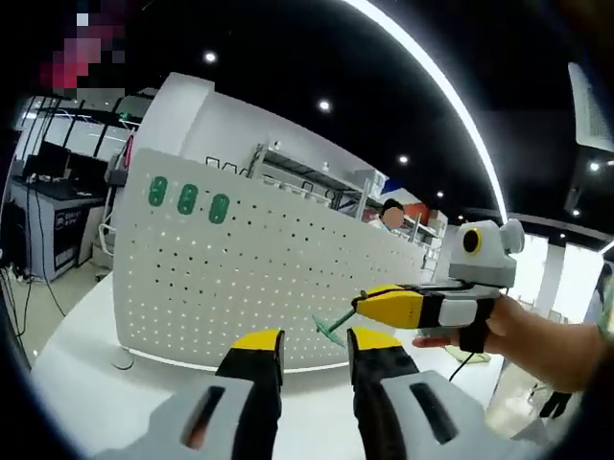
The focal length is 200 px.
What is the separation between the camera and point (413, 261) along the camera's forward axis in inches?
20.41

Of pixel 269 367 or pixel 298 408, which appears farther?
pixel 298 408

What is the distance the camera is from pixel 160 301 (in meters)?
0.248

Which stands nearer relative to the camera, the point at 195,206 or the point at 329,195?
the point at 195,206

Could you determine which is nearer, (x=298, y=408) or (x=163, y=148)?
(x=298, y=408)

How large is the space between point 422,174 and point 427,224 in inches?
59.90

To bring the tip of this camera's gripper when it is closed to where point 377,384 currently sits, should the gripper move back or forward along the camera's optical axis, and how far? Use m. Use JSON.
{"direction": "back", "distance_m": 0.072}

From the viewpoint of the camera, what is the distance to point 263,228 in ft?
1.031

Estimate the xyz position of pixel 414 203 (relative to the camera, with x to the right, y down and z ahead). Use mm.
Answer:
(2418, -728, 4315)

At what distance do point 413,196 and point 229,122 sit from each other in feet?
13.651

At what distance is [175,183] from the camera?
0.239 metres

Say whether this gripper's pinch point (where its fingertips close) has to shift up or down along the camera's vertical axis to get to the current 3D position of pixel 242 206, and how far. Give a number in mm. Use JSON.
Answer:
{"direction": "up", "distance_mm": 93}

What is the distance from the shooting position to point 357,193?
2.890 m

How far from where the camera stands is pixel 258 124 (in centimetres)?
248.8

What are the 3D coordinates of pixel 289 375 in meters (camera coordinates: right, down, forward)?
(-0.052, 0.316, 0.374)

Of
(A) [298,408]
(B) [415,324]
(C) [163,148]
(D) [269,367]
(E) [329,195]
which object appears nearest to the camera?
(D) [269,367]

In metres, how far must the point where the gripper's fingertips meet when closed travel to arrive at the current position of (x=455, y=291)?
0.123

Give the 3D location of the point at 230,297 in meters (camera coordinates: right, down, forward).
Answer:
(-0.136, 0.105, 0.306)

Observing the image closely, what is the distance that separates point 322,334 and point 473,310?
0.354 metres

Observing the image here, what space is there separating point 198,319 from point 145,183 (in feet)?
0.771

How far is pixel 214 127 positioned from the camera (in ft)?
7.261

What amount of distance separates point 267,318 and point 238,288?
0.082 m

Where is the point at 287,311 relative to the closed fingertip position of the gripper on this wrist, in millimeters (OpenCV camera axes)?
(-44, 94, 234)

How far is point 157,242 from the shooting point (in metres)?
0.239

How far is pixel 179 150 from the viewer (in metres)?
1.850

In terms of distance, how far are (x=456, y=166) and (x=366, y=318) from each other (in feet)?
12.236

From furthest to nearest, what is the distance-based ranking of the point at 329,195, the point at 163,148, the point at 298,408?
the point at 329,195 > the point at 163,148 > the point at 298,408
